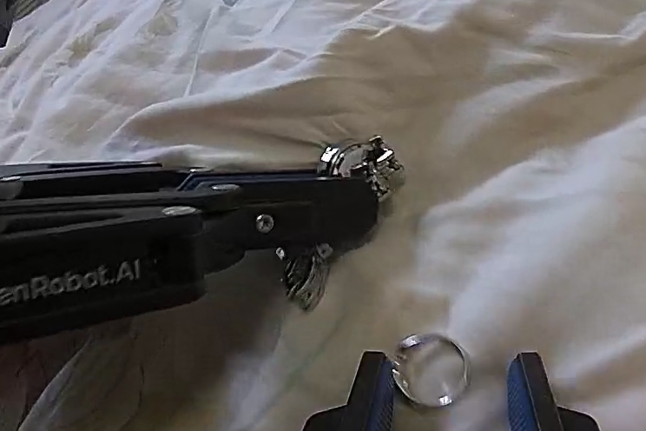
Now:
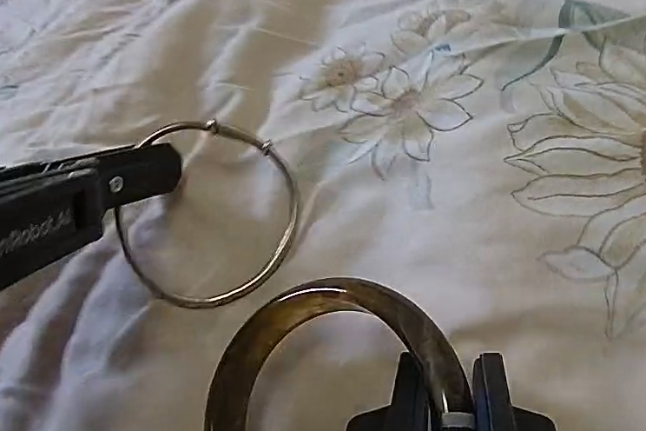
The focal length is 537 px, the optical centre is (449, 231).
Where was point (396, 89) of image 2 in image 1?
out of view
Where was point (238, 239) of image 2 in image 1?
out of view
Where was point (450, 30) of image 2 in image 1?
out of view
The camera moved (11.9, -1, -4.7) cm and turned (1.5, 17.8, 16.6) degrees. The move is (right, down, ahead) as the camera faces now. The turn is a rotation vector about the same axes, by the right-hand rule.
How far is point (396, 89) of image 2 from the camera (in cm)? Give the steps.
Match in image 1: out of view, so can't triangulate
Estimated depth: about 21.2 cm
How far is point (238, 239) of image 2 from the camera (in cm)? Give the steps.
Match in image 1: out of view, so can't triangulate
Estimated depth: about 18.8 cm
